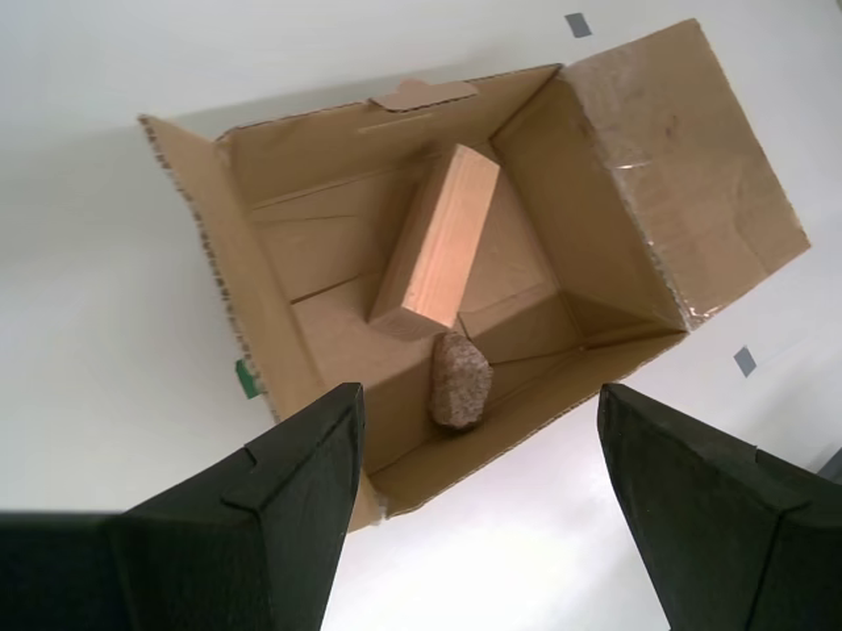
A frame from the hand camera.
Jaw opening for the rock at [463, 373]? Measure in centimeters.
4.1 centimeters
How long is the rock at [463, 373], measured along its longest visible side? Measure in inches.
2.5 inches
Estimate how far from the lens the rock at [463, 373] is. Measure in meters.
0.351 meters
